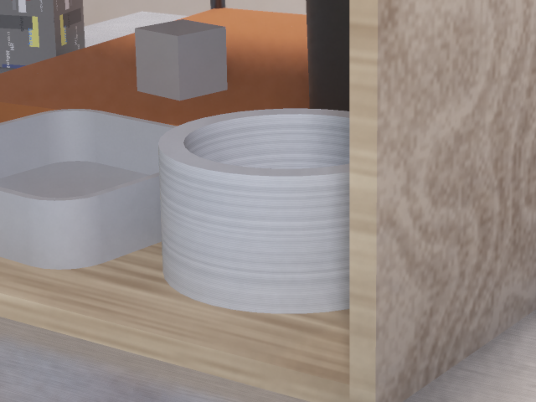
Quick sanity check: the block at pixel (181, 59) more than 100 centimeters out from the camera?
Answer:
No
please estimate depth for the tray at pixel (76, 169)
Answer in a sentence.
Answer:
The depth of the tray at pixel (76, 169) is 67.7 centimeters.
need distance the block at pixel (181, 59) to the tray at pixel (76, 169)
Answer in a sentence.
Answer:
The block at pixel (181, 59) and the tray at pixel (76, 169) are 13.2 centimeters apart.
Which is at less depth: the spot at pixel (422, 7) or the spot at pixel (256, 50)? Answer in a sentence.
Answer:
For the spot at pixel (422, 7) versus the spot at pixel (256, 50), closer to the camera is the spot at pixel (422, 7).
Work out how far the spot at pixel (340, 255) is from the spot at pixel (347, 345). Answer in a sentence.
Answer:
A straight line from the spot at pixel (340, 255) to the spot at pixel (347, 345) would be 3.7 centimeters long.
